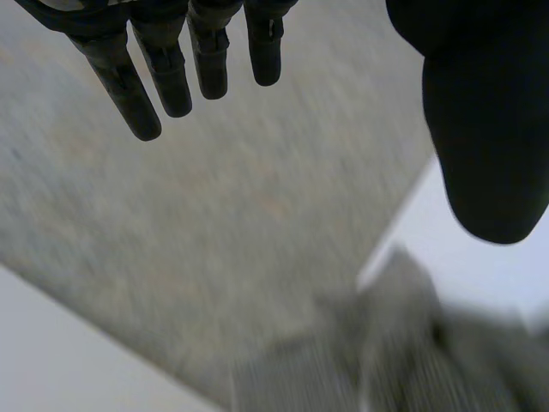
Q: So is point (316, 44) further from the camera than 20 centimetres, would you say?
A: Yes
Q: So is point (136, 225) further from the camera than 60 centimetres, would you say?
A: No
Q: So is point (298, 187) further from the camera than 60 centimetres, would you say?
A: No
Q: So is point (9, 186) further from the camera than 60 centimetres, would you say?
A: No
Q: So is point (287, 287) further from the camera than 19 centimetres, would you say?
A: Yes
